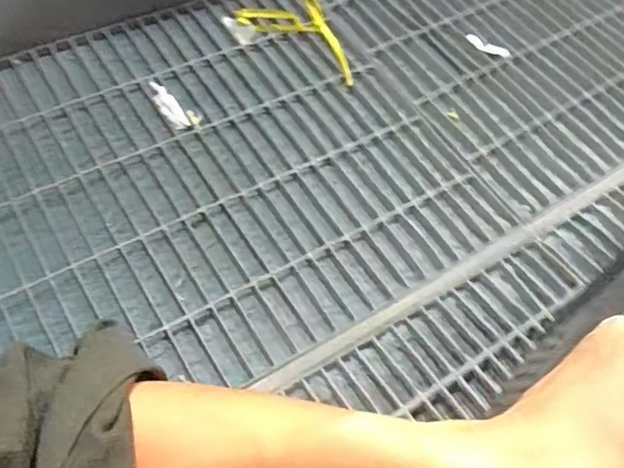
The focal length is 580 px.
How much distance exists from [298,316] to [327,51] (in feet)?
2.305

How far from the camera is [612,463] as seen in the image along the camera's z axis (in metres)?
0.211

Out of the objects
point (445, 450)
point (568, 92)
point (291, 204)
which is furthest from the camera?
point (568, 92)

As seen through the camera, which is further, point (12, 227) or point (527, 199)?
point (527, 199)

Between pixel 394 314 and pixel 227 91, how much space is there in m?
0.666

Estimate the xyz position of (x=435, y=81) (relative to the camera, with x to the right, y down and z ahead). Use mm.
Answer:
(302, -374, 1450)

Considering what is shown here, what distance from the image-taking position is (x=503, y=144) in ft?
4.613

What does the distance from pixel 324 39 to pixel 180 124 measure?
43.5cm

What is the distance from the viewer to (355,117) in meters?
1.345

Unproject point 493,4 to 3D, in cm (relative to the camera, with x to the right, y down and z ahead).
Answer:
(47.3, -60.1, 155.5)

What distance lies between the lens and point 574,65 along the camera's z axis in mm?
1502

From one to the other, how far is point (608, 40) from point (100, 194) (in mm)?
1345

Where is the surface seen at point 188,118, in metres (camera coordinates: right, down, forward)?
(-0.269, -0.251, 1.254)

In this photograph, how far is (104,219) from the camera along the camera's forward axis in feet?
3.565

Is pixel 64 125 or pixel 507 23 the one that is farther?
pixel 507 23

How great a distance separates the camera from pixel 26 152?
3.887 feet

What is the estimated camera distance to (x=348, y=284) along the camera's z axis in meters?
1.134

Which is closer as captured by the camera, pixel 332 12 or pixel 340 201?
pixel 340 201

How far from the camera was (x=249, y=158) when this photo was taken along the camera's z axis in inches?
49.61

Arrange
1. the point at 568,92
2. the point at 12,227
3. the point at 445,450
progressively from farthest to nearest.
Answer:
the point at 568,92 > the point at 12,227 > the point at 445,450

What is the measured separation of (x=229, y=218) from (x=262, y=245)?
85 mm

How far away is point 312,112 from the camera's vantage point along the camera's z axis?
1333 millimetres

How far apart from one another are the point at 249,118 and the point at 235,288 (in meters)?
0.427
